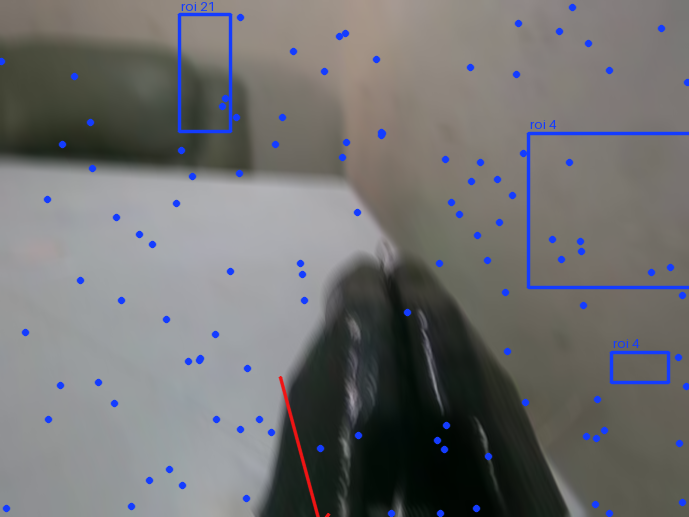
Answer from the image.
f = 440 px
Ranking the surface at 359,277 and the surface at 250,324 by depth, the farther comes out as the surface at 250,324.
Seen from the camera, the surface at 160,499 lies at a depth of 8 in.
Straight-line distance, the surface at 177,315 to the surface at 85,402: 4 in.
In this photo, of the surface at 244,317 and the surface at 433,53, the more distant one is the surface at 433,53.
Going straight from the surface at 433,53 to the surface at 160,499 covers 34 in.
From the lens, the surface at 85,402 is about 10 in away.
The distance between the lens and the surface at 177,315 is 14 in.
